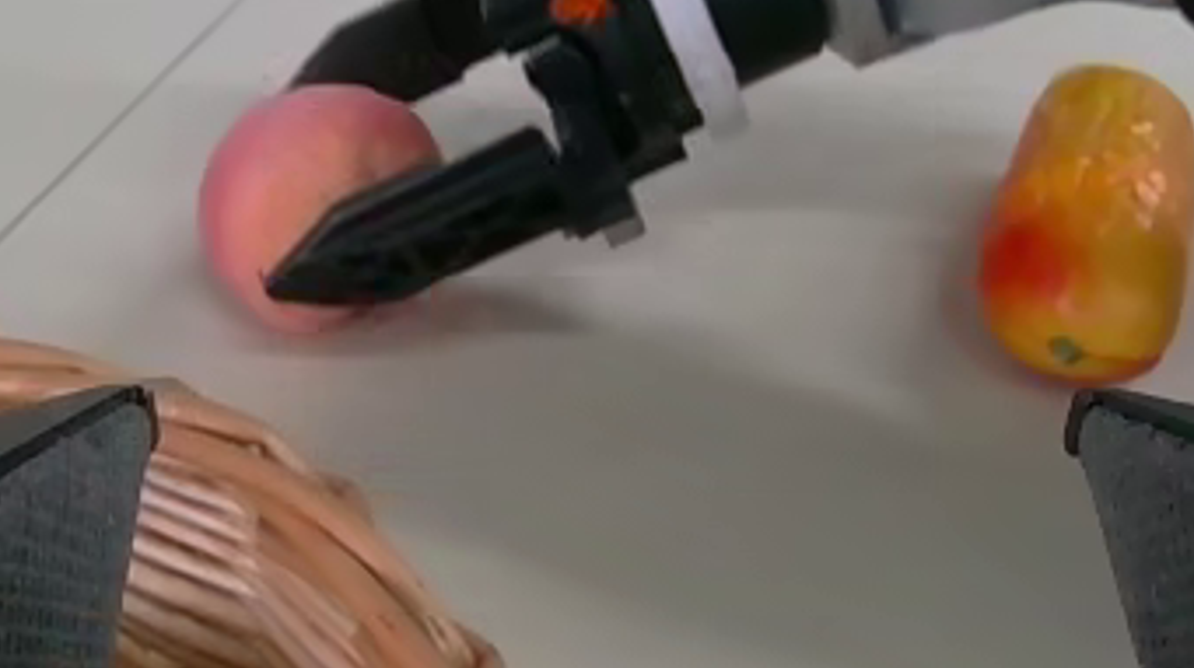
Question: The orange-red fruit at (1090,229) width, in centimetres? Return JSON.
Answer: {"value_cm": 4.7}

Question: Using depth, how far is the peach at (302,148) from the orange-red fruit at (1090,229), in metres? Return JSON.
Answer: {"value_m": 0.183}

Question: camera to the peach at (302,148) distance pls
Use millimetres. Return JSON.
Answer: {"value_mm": 328}

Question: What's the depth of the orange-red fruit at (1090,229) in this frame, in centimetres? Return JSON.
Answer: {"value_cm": 31.6}

